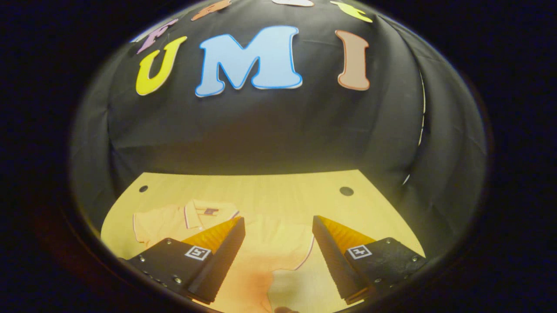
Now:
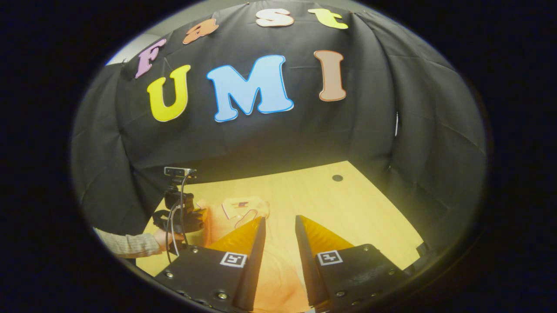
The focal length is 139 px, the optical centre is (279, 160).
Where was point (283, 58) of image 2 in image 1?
[295, 29]
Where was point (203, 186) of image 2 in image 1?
[173, 178]
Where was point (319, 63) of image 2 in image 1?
[340, 42]
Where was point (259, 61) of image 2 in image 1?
[265, 31]
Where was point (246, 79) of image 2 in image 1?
[244, 47]
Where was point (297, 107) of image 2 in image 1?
[306, 86]
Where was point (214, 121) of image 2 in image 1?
[194, 96]
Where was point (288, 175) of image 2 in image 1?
[280, 179]
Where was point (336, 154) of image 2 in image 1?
[347, 160]
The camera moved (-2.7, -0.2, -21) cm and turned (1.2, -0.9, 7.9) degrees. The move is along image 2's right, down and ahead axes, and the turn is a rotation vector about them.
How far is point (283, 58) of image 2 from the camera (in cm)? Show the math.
In image 1: (295, 29)
Lens distortion: too large to triangulate
Estimated depth ≈ 53.7 cm
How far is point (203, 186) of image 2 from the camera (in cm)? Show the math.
In image 1: (173, 178)
Lens distortion: too large to triangulate
Estimated depth ≈ 77.4 cm
